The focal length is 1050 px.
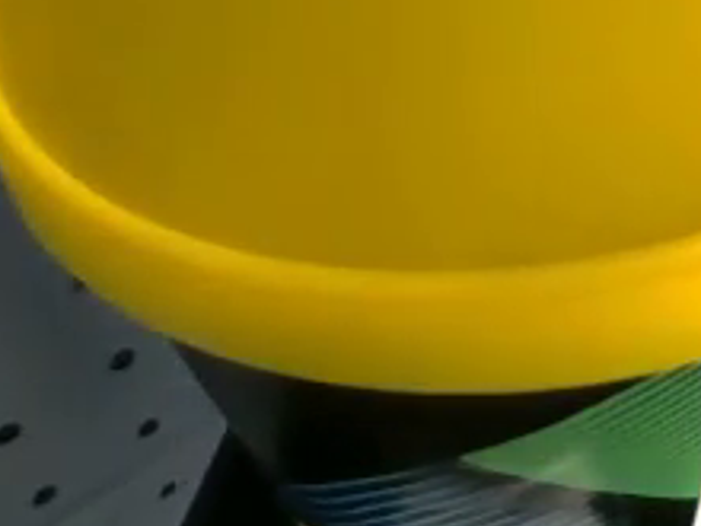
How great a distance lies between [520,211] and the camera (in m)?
0.05

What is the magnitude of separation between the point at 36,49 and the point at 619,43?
1.26 inches

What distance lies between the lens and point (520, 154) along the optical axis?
0.172ft

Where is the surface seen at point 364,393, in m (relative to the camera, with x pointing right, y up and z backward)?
(0.001, -0.007, -0.055)

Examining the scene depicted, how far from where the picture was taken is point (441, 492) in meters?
0.06

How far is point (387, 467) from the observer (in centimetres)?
6.2

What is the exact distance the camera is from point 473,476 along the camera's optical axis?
6.1 centimetres

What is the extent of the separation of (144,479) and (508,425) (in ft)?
0.63

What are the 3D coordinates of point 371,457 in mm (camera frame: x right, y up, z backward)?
(1, -12, -61)

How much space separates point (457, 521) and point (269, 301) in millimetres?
24

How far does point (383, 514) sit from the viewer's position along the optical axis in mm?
67

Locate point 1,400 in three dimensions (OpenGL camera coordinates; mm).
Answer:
(-63, -26, -193)

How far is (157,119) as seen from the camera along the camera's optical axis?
57 millimetres

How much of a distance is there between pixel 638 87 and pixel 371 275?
0.057ft

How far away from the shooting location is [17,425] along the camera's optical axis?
0.20 m

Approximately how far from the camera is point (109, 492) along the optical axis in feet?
0.76
